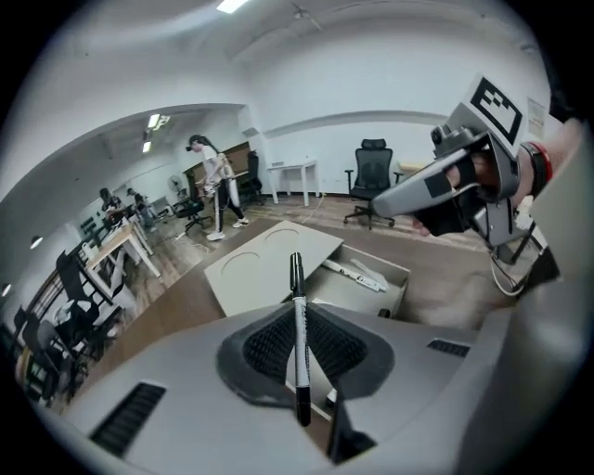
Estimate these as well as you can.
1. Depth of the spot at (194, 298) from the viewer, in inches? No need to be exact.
10
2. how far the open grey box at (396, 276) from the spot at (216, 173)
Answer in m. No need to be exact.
2.06
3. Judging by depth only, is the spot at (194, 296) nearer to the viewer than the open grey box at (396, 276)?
no
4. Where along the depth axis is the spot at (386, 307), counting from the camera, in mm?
184
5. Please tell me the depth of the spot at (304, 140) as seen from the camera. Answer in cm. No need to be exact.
224
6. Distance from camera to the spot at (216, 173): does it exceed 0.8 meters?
yes
